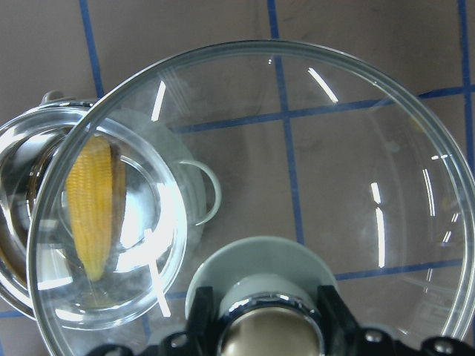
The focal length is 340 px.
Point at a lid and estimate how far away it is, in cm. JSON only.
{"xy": [329, 159], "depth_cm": 46.4}
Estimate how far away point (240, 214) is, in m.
0.479
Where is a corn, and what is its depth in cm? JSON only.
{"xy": [90, 182], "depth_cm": 35.9}
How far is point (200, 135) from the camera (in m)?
0.460
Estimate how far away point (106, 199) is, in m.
0.360
